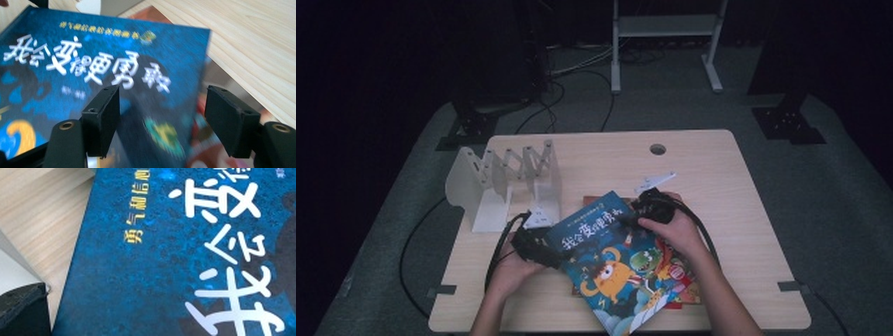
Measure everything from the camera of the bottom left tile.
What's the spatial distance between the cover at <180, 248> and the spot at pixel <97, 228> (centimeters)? 3.1
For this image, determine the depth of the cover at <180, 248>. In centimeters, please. 10.1
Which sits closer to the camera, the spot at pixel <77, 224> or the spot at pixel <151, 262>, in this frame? spot at pixel <151, 262>
